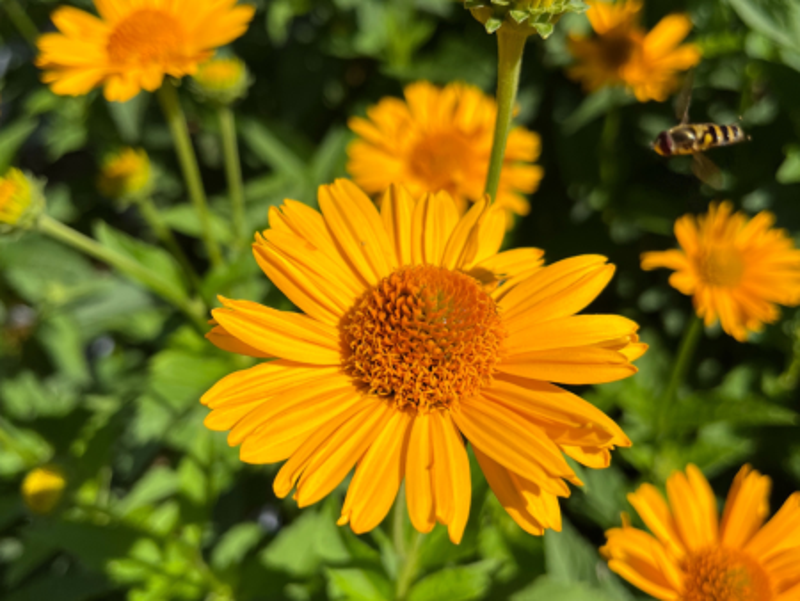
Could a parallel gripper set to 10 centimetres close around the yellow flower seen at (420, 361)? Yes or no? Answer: Yes.
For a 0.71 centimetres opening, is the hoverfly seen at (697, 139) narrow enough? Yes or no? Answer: No.
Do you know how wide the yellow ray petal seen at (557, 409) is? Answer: 0.7 centimetres.
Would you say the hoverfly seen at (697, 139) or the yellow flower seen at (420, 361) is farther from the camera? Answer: The hoverfly.
